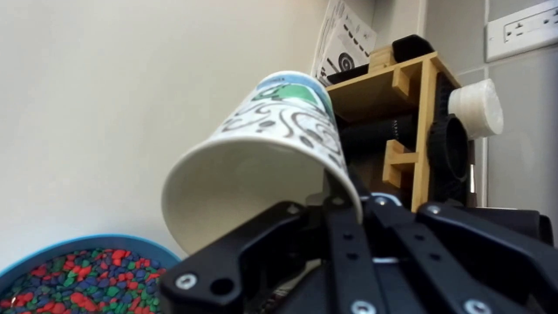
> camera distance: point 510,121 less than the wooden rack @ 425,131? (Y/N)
N
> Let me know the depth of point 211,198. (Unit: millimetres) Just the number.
179
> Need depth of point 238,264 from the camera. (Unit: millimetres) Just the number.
93
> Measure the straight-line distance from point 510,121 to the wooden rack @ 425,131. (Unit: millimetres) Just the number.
174
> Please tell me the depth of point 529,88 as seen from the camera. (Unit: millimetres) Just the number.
420
